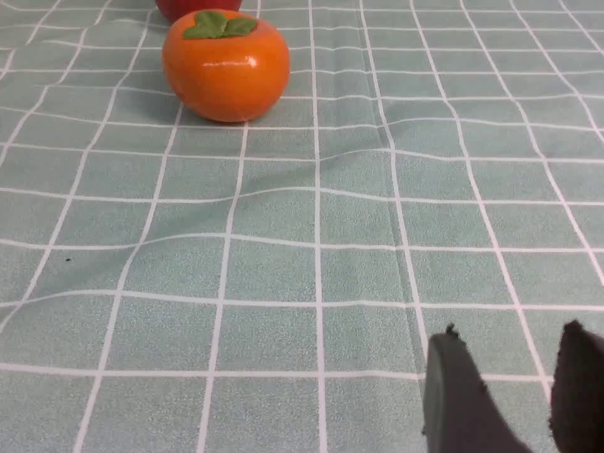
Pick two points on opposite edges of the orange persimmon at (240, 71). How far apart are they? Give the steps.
True size ≈ 8.3 cm
Opposite edges: (166, 36), (284, 92)
Size in the image = √((284 − 166)² + (92 − 36)²) = 131 px
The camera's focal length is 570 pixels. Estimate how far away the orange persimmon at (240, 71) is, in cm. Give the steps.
Distance = focal length × true size / size in the image = 570 × 8.3 / 131 = 36.1 cm
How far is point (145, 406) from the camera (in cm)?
23.6
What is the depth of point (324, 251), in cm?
29.8
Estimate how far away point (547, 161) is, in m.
0.350
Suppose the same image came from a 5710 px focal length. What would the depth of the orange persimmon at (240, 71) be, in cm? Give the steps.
Distance = focal length × true size / size in the image = 5710 × 8.3 / 131 = 361.8 cm
